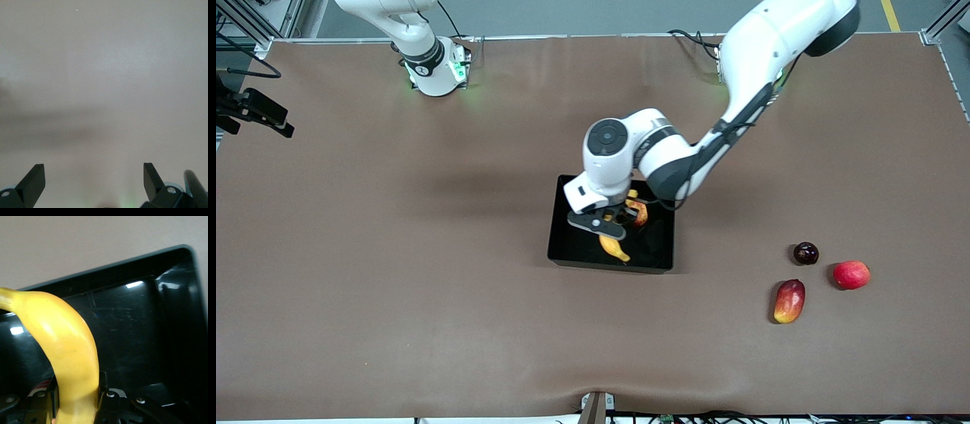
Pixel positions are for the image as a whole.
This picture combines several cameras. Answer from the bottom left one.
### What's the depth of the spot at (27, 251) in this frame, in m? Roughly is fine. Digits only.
0.28

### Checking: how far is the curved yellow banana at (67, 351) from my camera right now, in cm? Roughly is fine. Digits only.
12

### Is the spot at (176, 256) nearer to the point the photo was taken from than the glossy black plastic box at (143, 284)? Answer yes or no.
yes

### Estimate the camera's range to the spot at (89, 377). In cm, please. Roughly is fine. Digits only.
13

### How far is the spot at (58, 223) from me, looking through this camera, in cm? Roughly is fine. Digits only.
27

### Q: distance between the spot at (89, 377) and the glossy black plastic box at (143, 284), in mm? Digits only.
197

